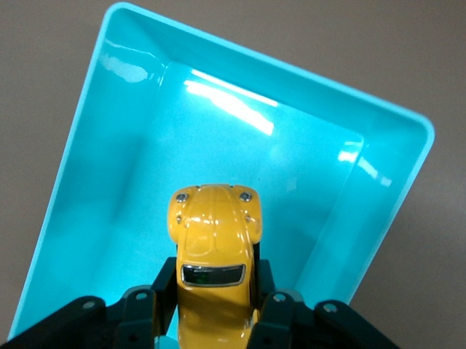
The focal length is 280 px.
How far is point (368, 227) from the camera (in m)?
0.226
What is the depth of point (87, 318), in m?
0.102
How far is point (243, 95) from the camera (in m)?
0.291
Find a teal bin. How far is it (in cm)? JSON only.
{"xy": [183, 107], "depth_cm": 29.9}
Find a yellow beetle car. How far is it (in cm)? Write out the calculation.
Location: (214, 218)
Edge pixels: (176, 266), (253, 266)
Size in the image = 253 − 176 = 77 px
Real size ≈ 3.6 cm
Distance from the camera = focal length × real size ÷ size in the image = 280 × 3.6 ÷ 77 = 13.1 cm
